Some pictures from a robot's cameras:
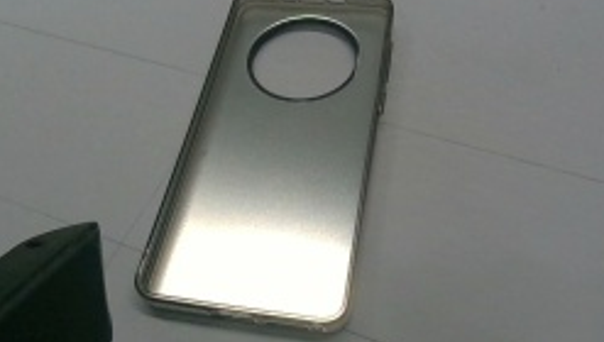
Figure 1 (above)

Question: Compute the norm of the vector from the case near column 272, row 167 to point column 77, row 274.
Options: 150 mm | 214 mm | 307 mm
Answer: 150 mm

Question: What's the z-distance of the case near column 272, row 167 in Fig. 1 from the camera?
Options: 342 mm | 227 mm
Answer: 227 mm

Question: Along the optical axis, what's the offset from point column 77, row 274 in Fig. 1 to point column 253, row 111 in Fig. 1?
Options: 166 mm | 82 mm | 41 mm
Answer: 166 mm

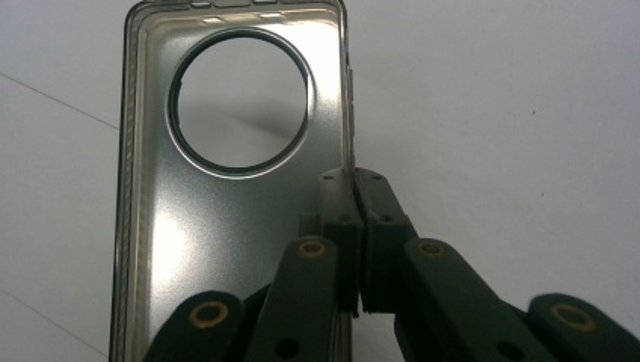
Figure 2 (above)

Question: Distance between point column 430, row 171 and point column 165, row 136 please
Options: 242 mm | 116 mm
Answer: 116 mm

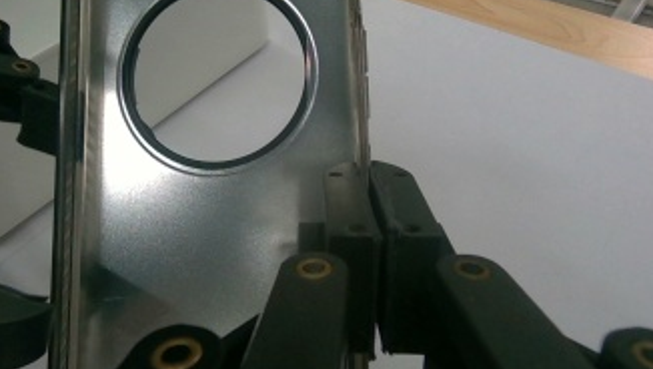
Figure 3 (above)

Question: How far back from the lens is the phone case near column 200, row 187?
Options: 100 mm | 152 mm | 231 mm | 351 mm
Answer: 100 mm

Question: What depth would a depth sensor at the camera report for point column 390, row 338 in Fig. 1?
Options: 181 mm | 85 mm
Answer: 181 mm

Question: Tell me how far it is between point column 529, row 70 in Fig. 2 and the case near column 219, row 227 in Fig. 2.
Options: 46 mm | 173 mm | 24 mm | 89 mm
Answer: 173 mm

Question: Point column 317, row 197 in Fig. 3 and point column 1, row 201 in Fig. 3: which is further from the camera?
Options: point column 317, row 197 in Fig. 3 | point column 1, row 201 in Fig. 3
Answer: point column 1, row 201 in Fig. 3

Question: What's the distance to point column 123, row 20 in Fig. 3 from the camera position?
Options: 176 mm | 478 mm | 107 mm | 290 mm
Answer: 107 mm

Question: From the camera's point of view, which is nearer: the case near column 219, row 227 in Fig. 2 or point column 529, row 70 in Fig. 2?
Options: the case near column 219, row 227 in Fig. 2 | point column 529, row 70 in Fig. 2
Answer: the case near column 219, row 227 in Fig. 2

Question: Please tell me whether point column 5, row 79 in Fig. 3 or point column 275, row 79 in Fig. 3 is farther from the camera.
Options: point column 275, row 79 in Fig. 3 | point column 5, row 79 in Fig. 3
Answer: point column 275, row 79 in Fig. 3

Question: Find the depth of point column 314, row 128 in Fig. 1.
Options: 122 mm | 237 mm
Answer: 237 mm

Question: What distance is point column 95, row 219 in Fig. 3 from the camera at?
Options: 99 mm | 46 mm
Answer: 99 mm

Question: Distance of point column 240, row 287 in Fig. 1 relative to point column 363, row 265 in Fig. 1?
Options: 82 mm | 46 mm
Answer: 46 mm

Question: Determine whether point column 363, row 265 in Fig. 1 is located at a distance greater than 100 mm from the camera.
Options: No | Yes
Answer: Yes

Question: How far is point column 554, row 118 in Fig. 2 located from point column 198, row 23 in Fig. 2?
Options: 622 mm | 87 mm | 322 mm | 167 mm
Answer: 167 mm

